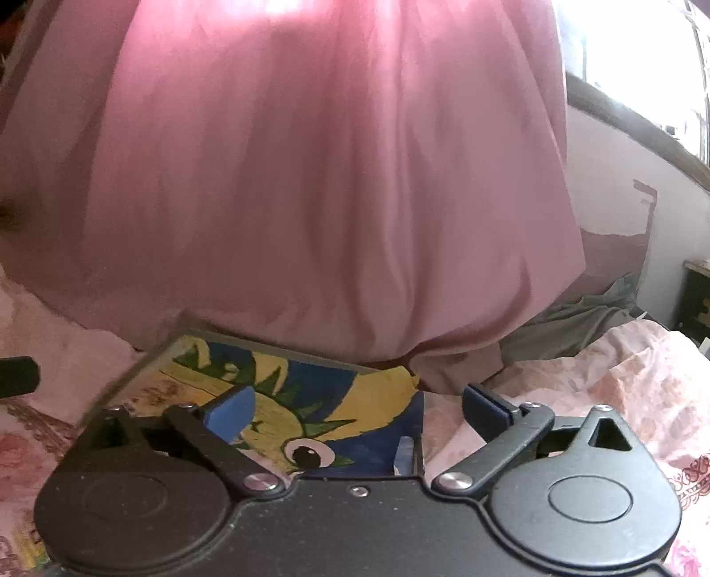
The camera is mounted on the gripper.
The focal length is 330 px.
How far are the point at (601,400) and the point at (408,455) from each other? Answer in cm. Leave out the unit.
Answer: 29.8
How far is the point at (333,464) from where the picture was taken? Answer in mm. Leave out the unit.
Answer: 328
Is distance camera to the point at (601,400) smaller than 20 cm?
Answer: No
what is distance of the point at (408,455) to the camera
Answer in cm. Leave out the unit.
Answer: 32.6
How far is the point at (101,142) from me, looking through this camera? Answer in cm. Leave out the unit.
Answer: 42.7
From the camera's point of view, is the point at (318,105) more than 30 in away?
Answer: No
